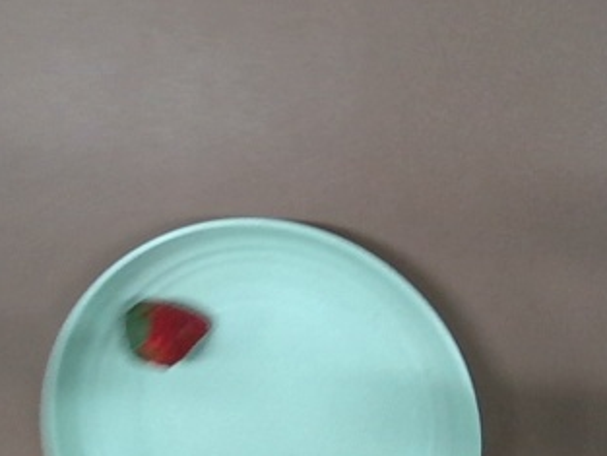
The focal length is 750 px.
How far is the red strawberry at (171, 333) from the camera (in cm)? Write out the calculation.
Real size ~ 3.5 cm
Edges: (127, 333), (204, 333)
Apparent size = 204 - 127 = 77 px
Distance from the camera = focal length * real size / apparent size = 750 * 3.5 / 77 = 34.1 cm
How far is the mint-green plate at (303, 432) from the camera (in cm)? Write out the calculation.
Real size ~ 19.8 cm
Edges: (43, 432), (479, 432)
Apparent size = 479 - 43 = 436 px
Distance from the camera = focal length * real size / apparent size = 750 * 19.8 / 436 = 34.1 cm
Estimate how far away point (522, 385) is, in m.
0.33
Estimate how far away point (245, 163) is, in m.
0.34
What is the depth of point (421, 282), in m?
0.33
